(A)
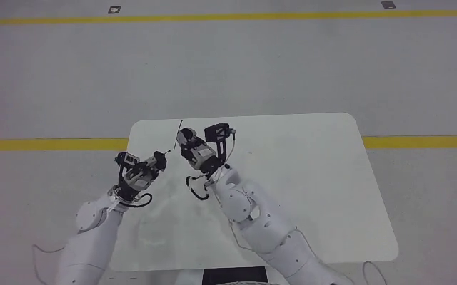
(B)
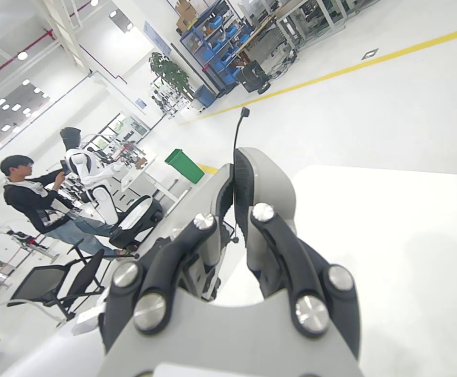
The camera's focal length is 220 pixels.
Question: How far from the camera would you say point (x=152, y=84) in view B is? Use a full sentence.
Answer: The range from the camera to point (x=152, y=84) in view B is 5.83 m.

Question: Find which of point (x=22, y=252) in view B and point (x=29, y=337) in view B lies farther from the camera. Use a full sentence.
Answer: Ranking point (x=22, y=252) in view B and point (x=29, y=337) in view B by depth, the farther comes out as point (x=22, y=252) in view B.

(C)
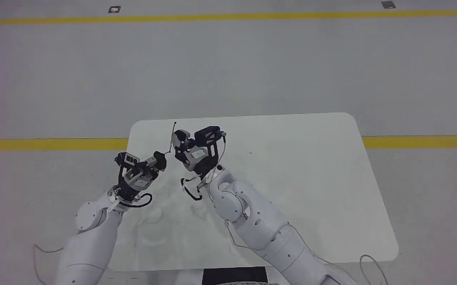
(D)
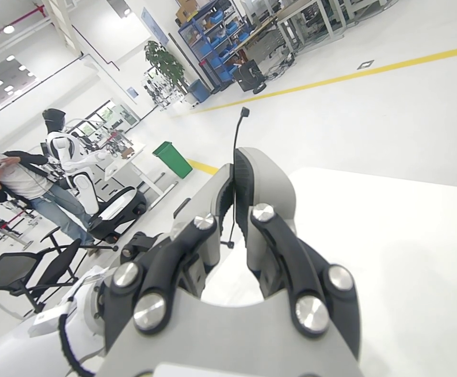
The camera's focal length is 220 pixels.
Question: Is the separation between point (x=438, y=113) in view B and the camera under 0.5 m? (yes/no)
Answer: No

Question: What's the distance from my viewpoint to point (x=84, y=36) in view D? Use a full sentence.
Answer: The depth at point (x=84, y=36) in view D is 5.58 m.

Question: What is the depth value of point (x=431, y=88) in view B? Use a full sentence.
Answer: The distance between the lens and point (x=431, y=88) in view B is 1.22 m.

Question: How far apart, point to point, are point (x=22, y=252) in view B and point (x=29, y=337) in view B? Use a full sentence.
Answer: From point (x=22, y=252) in view B to point (x=29, y=337) in view B it is 2.45 m.

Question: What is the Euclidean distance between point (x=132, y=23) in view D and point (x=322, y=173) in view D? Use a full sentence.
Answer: The actual distance between point (x=132, y=23) in view D and point (x=322, y=173) in view D is close to 7.75 m.

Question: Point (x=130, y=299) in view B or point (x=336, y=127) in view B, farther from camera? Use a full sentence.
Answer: Of point (x=130, y=299) in view B and point (x=336, y=127) in view B, the one with the larger depth is point (x=336, y=127) in view B.

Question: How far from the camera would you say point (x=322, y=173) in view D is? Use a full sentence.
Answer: Seen from the camera, point (x=322, y=173) in view D lies at a depth of 0.49 m.

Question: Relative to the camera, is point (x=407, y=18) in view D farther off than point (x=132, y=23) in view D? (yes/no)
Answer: No

